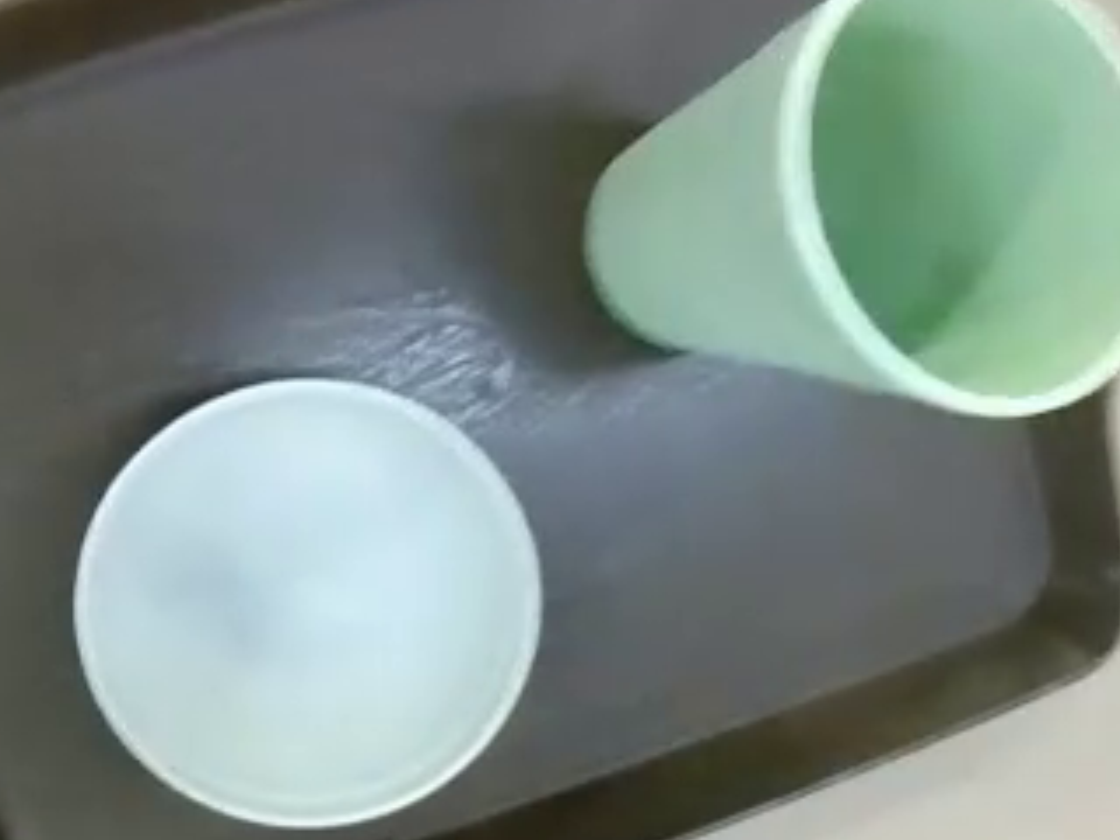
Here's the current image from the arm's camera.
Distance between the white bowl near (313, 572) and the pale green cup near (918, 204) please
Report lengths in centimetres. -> Roughly 19 centimetres in a straight line.
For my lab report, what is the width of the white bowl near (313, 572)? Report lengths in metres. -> Around 0.13 metres across.
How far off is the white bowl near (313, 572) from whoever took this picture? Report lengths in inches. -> Estimated at 14 inches.
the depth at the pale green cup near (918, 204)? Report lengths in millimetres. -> I'd say 291 millimetres.
